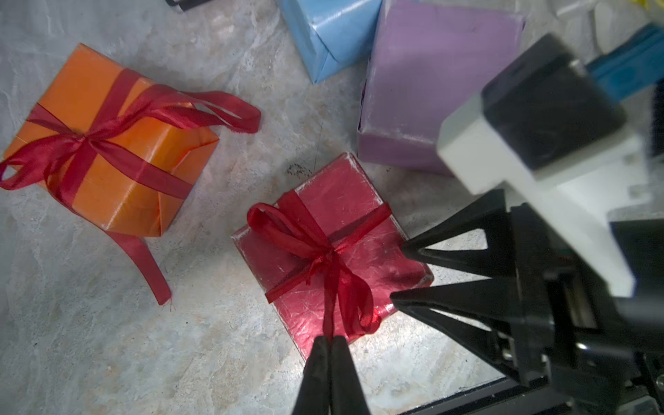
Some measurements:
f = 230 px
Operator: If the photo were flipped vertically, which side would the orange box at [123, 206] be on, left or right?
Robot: left
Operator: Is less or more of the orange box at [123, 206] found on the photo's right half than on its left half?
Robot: less
